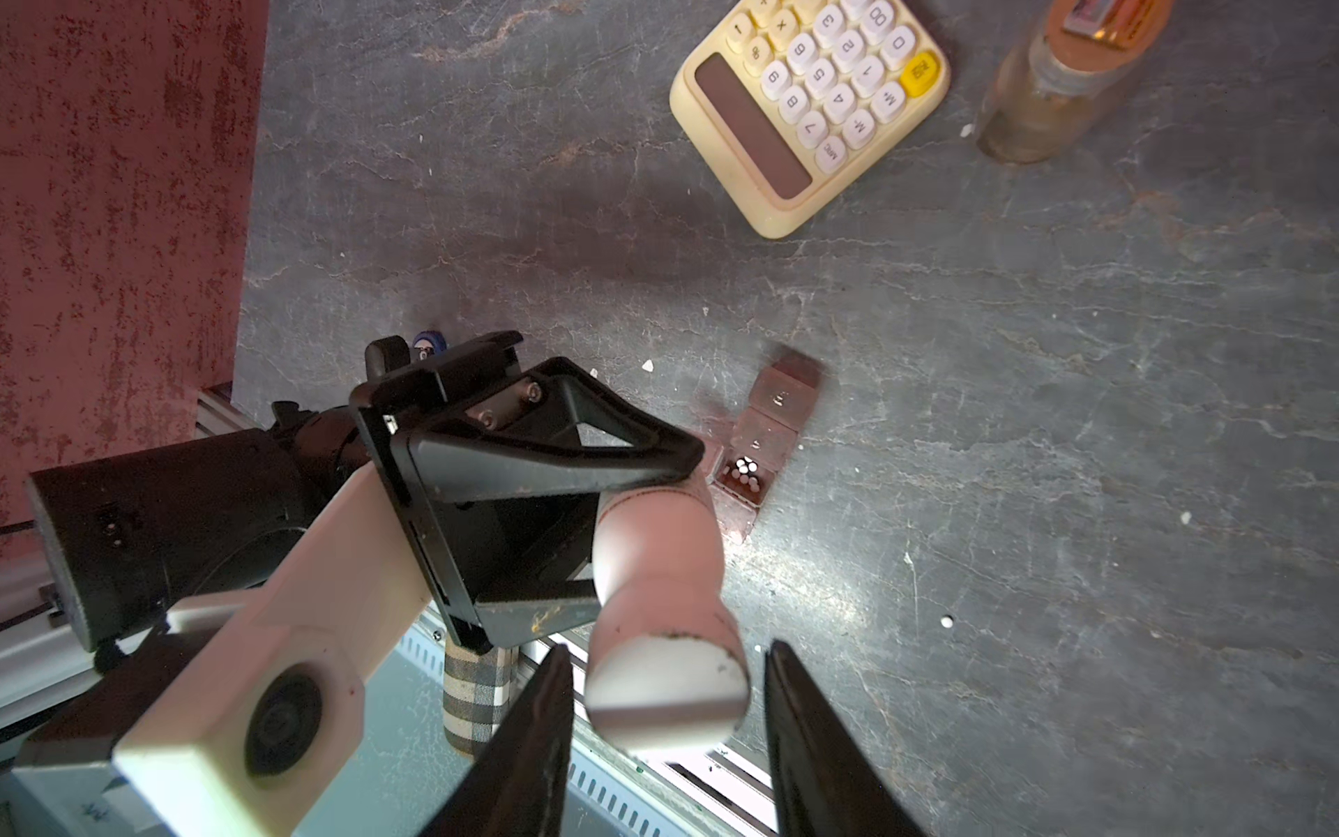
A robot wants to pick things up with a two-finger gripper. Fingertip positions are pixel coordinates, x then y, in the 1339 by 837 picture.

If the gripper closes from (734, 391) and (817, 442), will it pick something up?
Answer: Yes

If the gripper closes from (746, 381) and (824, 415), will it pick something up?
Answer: Yes

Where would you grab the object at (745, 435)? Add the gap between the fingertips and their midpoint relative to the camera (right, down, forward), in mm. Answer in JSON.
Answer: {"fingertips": [[736, 394], [815, 439]], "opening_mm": 61, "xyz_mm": [78, 6, 326]}

